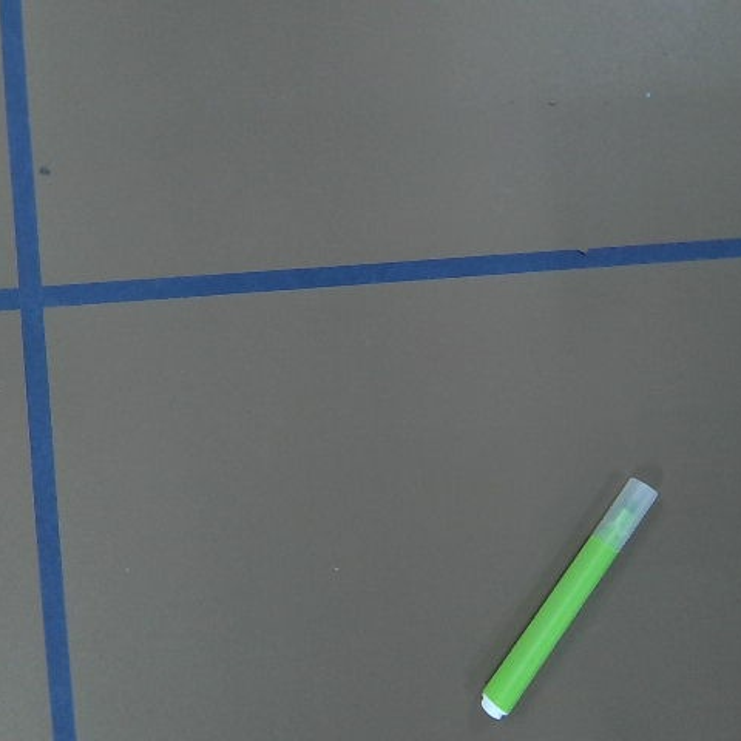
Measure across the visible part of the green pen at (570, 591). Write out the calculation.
Physical span: about 13.4 cm
Opposite edges: (488, 713), (644, 484)
Apparent span = sqrt((644 - 488)^2 + (713 - 484)^2) = 277 px
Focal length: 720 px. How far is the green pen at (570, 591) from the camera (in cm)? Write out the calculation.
Distance = focal length * physical span / apparent span = 720 * 13.4 / 277 = 34.8 cm
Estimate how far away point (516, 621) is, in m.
0.355
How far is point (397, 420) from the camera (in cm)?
35.2
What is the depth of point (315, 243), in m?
0.351
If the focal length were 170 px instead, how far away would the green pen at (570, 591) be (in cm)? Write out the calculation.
Distance = focal length * physical span / apparent span = 170 * 13.4 / 277 = 8.2 cm
